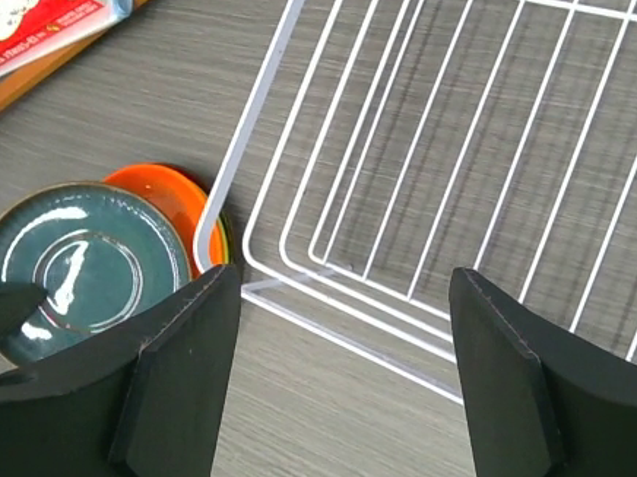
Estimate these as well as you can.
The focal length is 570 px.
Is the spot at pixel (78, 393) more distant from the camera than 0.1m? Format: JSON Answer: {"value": false}
